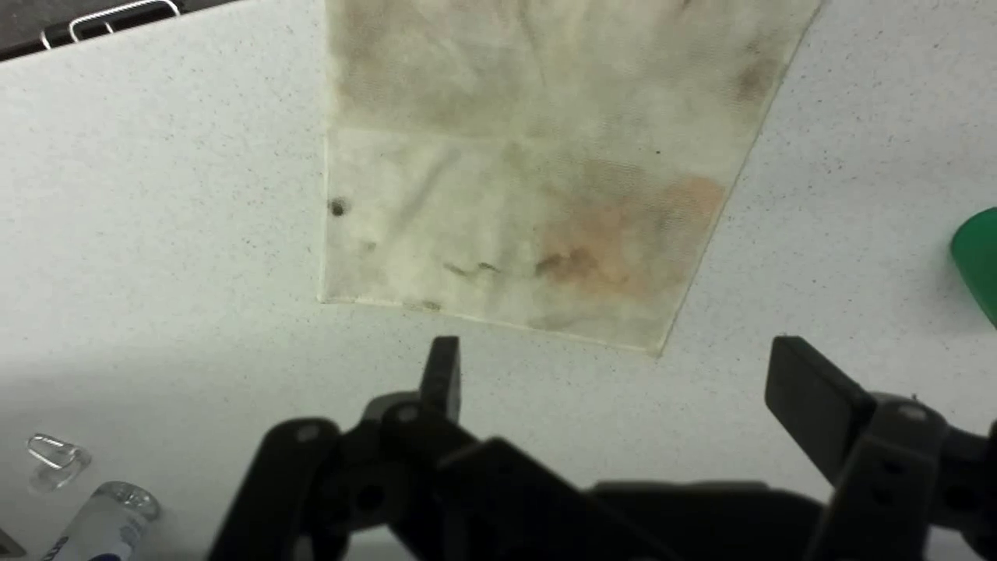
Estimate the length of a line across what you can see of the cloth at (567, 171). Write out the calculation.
Physical size ≈ 29.2 cm
Edges: (328, 166), (735, 176)
Size in the image = √((735 - 328)² + (176 - 166)²) = 407 px
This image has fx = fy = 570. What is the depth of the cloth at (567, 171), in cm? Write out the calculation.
Distance = focal length · physical size / size in the image = 570 · 29.2 / 407 = 40.9 cm
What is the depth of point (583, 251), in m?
0.44
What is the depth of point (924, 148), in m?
0.37
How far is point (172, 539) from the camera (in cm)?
73.8
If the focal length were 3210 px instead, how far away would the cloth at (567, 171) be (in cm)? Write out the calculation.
Distance = focal length · physical size / size in the image = 3210 · 29.2 / 407 = 230.3 cm
